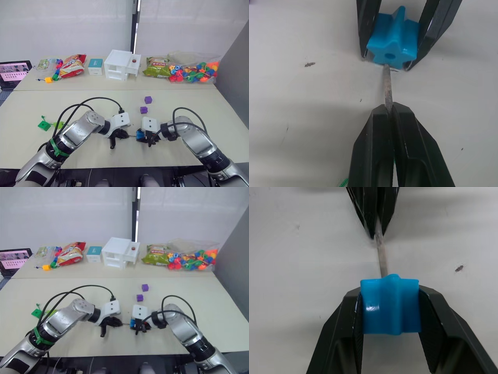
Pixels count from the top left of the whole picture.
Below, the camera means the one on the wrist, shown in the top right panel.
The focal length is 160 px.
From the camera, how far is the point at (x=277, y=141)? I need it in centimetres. roughly 9.6 centimetres
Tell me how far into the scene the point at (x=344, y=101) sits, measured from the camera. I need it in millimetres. roughly 107 millimetres
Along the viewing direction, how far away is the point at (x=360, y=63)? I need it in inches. roughly 4.6 inches
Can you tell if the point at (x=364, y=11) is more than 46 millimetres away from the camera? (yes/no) yes
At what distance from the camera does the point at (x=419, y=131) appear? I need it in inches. roughly 2.6 inches
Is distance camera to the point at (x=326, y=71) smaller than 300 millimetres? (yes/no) yes
